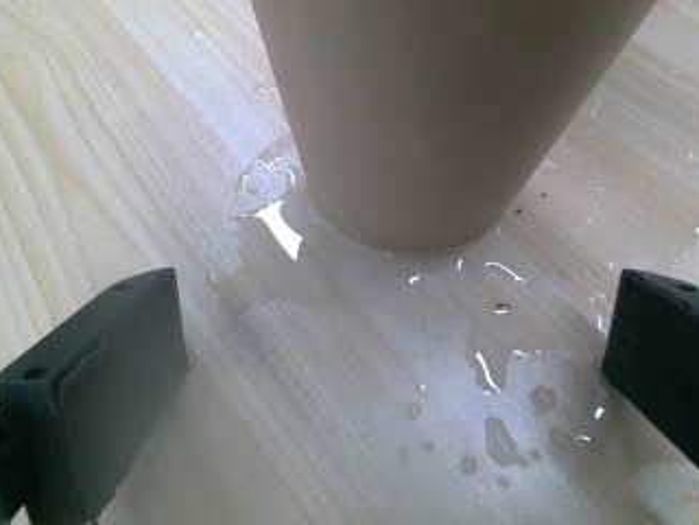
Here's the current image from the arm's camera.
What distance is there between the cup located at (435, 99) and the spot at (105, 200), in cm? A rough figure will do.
9 cm

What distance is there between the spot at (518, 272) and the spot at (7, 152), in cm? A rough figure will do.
14 cm

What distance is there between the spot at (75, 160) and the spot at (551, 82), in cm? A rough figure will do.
12 cm

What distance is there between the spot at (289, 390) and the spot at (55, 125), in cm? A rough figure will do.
10 cm

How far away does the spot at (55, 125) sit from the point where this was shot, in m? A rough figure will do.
0.13 m

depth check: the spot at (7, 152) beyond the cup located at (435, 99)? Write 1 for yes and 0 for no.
1

